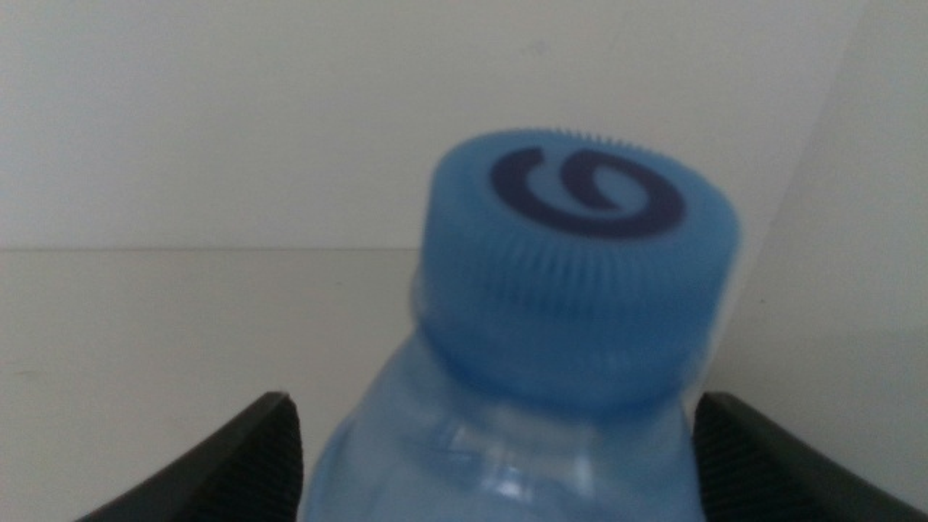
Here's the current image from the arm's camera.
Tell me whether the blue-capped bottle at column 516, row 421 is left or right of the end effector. right
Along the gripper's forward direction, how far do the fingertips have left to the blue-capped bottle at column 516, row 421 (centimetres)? 13.3
